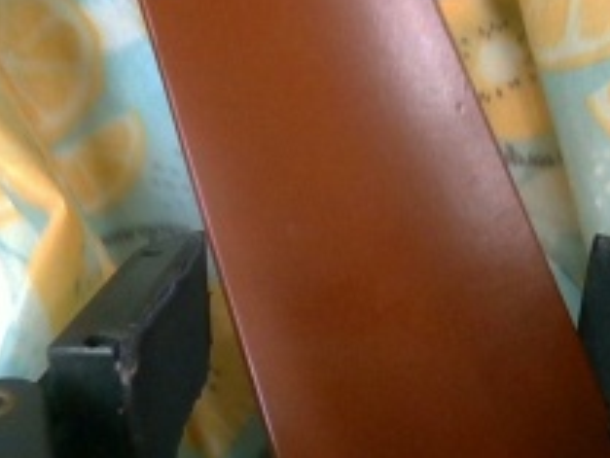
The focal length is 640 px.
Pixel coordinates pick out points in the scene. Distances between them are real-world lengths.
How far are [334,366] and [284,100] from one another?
37 millimetres

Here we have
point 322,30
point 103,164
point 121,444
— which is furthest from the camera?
point 103,164

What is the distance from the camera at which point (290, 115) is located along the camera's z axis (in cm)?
8.9

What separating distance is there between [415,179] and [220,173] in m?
0.027

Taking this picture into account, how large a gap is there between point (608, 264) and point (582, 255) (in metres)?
0.069

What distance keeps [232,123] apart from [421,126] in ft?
0.087

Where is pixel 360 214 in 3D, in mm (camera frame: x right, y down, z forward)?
(8, -2, 86)

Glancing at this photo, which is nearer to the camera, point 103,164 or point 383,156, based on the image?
point 383,156

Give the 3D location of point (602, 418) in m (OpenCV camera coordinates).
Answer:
(0.039, 0.025, 0.080)

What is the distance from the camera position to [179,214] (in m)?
0.153

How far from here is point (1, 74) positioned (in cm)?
16.0

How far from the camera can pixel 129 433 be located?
0.227ft

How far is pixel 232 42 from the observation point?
92 mm

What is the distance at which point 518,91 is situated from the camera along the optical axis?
160mm

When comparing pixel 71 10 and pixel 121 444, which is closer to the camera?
pixel 121 444

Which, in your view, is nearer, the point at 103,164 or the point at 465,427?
the point at 465,427

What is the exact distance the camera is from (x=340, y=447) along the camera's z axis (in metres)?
0.080

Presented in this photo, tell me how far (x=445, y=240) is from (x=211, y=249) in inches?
1.24

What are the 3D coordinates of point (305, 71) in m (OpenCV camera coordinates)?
(0.000, -0.022, 0.091)

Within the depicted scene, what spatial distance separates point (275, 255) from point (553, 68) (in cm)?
7.2

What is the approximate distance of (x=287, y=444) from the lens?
0.262 ft

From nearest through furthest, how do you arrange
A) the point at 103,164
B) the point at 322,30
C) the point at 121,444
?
the point at 121,444
the point at 322,30
the point at 103,164

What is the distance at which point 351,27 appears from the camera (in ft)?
0.303
